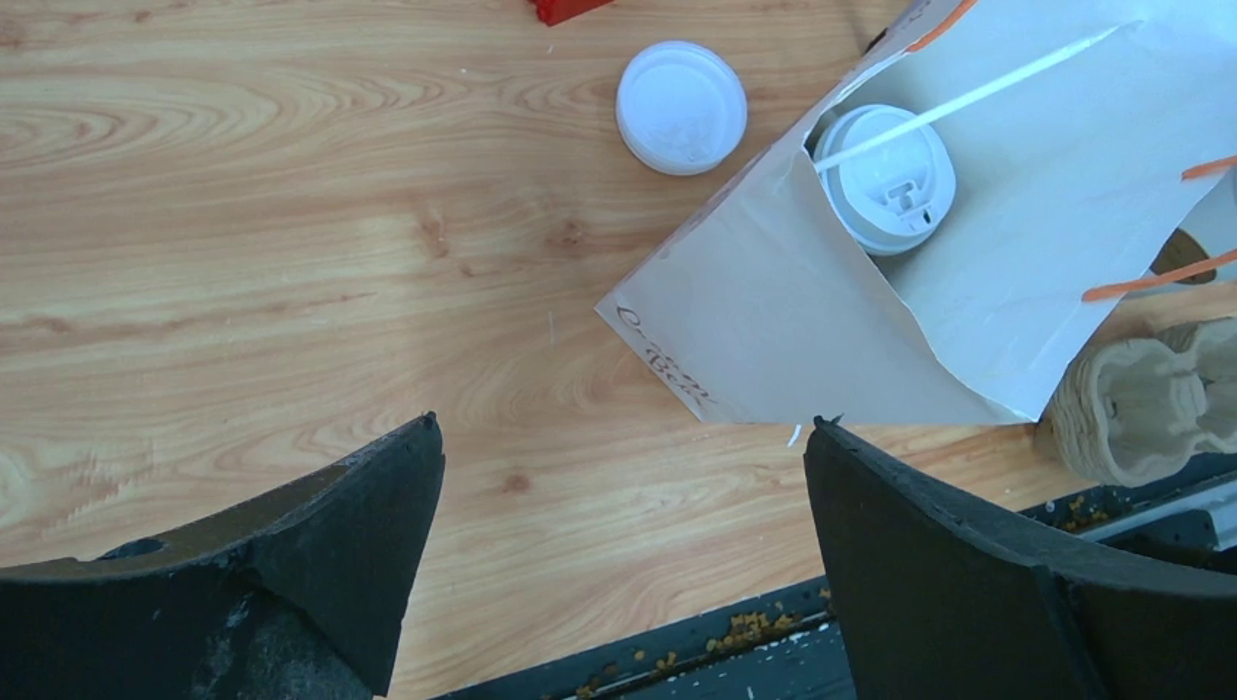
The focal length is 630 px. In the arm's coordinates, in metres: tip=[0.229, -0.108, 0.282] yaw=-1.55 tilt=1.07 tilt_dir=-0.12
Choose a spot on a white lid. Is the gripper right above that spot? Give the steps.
White lid: at (680, 110)
Going straight down, the gripper lands at: (513, 445)
Offset right in the picture ≈ 0.103 m
Offset up in the picture ≈ 0.236 m
Picture right, in the arm's axes = (cos(yaw), sin(yaw)) = (cos(-1.55), sin(-1.55)) = (0.021, -1.000)
Picture up, in the arm's axes = (-sin(yaw), cos(yaw)) = (1.000, 0.021)
Move = offset right · picture right + offset up · picture up = 0.103 · (0.021, -1.000) + 0.236 · (1.000, 0.021) = (0.238, -0.098) m
New position = tip + move = (0.229, -0.108) + (0.238, -0.098) = (0.467, -0.206) m
Distance to move = √(0.238² + (-0.098)²) = 0.257 m
Lined up (within 0.02 m)? 0.257 ≥ 0.02, so no
